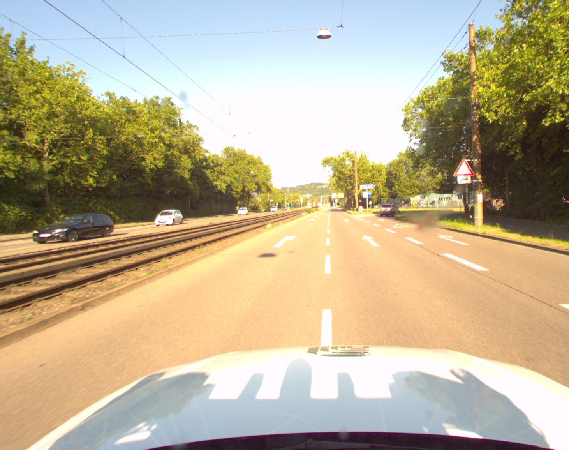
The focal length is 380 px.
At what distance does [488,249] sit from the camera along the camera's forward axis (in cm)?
1155

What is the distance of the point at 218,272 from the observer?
30.1 feet

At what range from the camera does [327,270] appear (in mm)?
8712

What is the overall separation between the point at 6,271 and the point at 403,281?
30.7ft

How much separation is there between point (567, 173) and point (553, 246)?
45.7 feet

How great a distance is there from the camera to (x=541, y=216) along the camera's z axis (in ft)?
74.6

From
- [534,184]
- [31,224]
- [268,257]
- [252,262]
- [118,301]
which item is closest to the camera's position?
[118,301]

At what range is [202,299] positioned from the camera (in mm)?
6512

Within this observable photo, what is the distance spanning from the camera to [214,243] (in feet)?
51.9

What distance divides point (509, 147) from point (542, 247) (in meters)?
16.1

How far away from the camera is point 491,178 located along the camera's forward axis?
3517cm

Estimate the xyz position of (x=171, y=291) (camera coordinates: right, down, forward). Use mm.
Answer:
(-1956, 1163, 7213)

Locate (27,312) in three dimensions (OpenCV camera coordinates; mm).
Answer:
(-3578, 1206, 6001)

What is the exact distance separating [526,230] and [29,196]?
4083 cm

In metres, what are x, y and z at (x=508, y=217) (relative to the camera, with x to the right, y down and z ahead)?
(18.28, -0.59, 28.48)

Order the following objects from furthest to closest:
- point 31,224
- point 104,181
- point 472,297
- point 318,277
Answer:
point 104,181
point 31,224
point 318,277
point 472,297

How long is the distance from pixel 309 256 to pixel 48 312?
22.2ft

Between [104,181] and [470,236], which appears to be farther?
[104,181]

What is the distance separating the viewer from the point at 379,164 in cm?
7193

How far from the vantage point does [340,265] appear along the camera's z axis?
9602 mm

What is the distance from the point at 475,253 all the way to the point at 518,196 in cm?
1863

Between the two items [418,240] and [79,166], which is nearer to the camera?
[418,240]

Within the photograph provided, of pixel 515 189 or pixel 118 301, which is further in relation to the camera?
pixel 515 189
